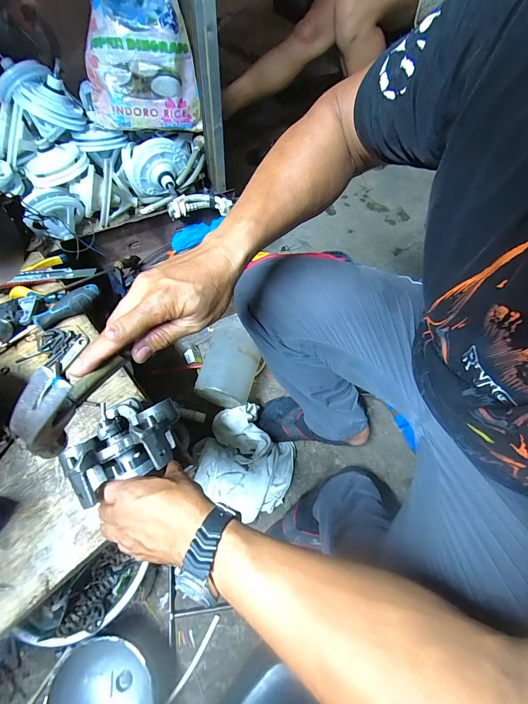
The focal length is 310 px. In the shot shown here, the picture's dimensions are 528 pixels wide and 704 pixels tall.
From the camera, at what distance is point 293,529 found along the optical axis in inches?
25.75

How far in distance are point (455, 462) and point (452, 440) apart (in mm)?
25

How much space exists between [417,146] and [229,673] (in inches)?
33.42

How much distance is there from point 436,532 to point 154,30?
3.191 ft

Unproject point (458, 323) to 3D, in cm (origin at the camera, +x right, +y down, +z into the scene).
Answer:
(16.5, -2.8, 27.8)

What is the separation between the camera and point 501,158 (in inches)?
8.31

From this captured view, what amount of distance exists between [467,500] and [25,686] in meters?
0.80

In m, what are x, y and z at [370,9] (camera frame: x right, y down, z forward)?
(0.264, -0.872, 0.730)

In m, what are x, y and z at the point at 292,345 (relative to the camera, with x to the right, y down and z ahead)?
(0.037, -0.014, 0.453)

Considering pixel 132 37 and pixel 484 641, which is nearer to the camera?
pixel 484 641

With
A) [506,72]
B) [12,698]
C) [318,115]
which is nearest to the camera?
[506,72]

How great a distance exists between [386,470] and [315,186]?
65.2 cm

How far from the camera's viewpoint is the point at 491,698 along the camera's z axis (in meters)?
0.19

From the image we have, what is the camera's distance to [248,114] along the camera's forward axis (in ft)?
3.96

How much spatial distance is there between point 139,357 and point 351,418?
0.50 m

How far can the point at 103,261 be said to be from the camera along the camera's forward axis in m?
0.76

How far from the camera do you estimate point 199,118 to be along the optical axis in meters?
0.70

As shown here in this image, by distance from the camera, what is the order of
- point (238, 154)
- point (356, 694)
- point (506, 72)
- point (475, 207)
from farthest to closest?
point (238, 154)
point (475, 207)
point (356, 694)
point (506, 72)

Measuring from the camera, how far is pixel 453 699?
7.71 inches

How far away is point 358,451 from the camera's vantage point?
0.77 meters

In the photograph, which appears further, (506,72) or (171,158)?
(171,158)

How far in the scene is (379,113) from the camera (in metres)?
0.28

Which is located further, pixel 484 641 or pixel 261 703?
pixel 261 703
